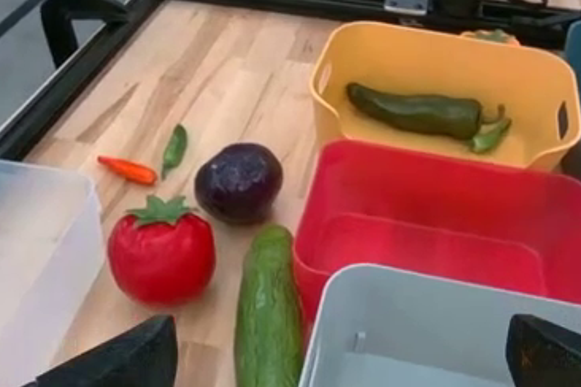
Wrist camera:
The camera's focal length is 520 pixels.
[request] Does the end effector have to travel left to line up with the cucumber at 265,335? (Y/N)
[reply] Y
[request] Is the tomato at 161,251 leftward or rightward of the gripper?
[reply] Left
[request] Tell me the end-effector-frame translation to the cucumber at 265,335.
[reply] 1.1 inches to the left; 3.5 inches down; 6.5 inches forward
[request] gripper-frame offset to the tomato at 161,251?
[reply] 3.6 inches to the left; 1.9 inches down; 7.7 inches forward
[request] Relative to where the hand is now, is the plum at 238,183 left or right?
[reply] Left
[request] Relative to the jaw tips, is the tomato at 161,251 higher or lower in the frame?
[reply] Higher
